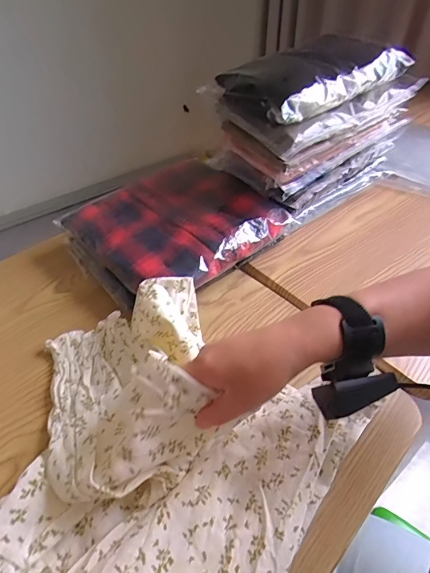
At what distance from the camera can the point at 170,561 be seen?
11.80 inches

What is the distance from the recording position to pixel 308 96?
1.668 ft

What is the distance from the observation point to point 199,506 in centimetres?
32.4

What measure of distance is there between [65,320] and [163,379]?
10.09 inches

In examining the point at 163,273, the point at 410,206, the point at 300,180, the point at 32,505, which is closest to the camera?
the point at 32,505

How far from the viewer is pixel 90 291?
0.544 m

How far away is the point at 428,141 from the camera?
35.06 inches

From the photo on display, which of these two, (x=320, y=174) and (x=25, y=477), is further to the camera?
(x=320, y=174)

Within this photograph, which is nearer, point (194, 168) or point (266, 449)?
point (266, 449)

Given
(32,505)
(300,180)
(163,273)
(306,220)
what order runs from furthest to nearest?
1. (306,220)
2. (300,180)
3. (163,273)
4. (32,505)

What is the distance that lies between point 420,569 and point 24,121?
2.549 meters

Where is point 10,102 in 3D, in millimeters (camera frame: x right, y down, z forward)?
(-1131, -1018, 2102)

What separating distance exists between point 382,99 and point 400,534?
63.9 cm

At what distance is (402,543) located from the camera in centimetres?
50.2

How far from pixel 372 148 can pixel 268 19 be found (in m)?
1.201

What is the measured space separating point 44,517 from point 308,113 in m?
0.552

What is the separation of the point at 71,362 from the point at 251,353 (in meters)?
0.254

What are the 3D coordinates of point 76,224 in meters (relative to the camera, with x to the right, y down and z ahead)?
(-0.208, -0.094, 0.572)

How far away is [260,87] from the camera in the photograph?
1.711ft

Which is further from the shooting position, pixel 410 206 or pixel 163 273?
pixel 410 206

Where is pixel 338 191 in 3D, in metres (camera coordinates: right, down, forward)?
(0.223, -0.172, 0.687)

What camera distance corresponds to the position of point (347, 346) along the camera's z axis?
31.0cm

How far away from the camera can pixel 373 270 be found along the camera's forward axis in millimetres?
576
